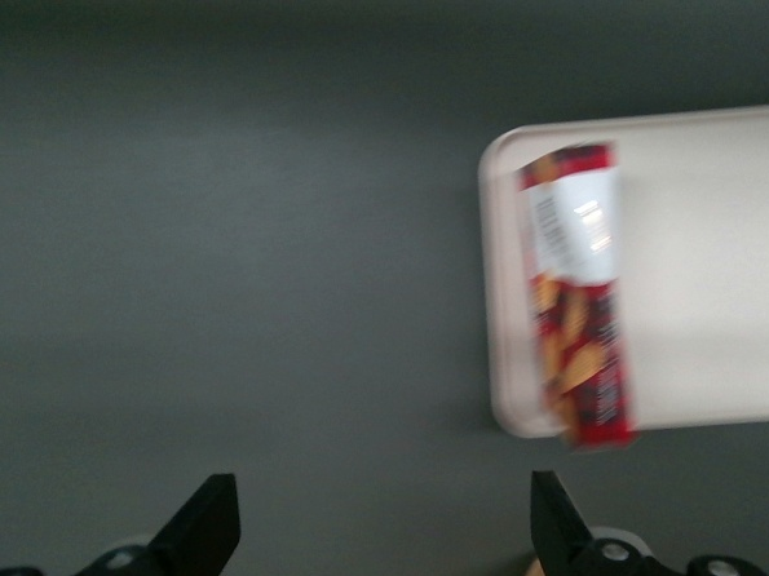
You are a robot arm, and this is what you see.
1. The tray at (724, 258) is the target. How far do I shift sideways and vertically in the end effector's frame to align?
Move 28.0 centimeters to the right and 5.7 centimeters up.
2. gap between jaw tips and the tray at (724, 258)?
Close to 40.0 centimeters.
